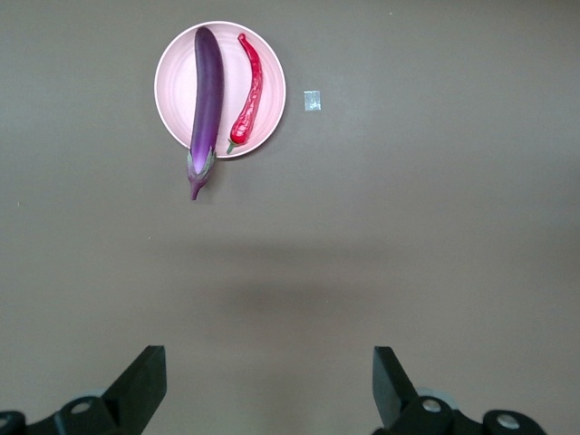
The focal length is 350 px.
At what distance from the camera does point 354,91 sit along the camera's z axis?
1.800 ft

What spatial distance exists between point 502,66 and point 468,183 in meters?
0.185

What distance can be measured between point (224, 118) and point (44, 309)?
0.459 metres

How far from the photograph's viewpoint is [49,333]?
61.7 centimetres

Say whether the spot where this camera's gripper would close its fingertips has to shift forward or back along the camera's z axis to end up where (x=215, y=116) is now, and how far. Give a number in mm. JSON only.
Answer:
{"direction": "forward", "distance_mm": 353}

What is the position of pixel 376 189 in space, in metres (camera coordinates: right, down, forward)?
(0.136, -0.051, 0.570)

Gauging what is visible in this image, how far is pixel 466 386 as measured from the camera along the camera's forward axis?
61.8 cm

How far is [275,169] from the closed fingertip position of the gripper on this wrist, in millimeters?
430

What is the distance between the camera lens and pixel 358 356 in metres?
0.613

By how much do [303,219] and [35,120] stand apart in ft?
1.513

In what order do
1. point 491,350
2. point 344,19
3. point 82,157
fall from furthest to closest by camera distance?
point 491,350 → point 82,157 → point 344,19

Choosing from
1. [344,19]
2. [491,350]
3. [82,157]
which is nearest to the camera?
[344,19]

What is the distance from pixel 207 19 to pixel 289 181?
0.279 metres

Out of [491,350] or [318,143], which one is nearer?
[318,143]

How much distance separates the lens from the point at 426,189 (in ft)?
1.866

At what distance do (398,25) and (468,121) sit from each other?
0.607 feet

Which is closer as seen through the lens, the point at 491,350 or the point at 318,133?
the point at 318,133

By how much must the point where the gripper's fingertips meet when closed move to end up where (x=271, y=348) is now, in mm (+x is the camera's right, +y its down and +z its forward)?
(-27, 160, 450)

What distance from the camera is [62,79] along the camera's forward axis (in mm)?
552

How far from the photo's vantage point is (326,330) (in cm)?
60.7

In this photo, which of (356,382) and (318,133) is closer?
(318,133)

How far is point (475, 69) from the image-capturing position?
0.540 meters

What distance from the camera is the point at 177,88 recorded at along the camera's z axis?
54.4 centimetres

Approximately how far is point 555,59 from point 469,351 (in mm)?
490

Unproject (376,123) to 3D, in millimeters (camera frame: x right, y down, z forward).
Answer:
(132, -155, 555)

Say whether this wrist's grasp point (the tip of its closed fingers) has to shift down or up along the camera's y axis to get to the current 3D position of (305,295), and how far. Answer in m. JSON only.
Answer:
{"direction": "down", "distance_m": 0.064}

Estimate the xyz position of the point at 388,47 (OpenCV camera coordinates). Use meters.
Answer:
(0.147, -0.268, 0.538)
